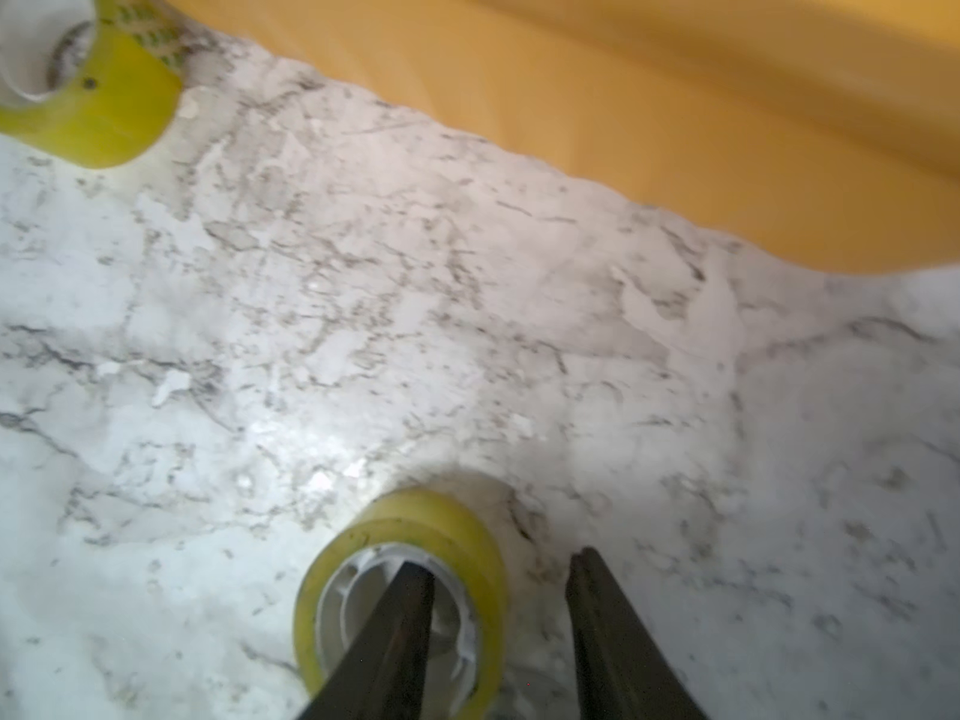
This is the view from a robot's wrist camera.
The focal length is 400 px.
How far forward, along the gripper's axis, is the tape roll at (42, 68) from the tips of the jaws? Still 6.8cm.
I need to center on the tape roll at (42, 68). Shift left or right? Hmm, left.
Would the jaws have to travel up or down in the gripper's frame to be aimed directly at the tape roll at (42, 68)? Go up.
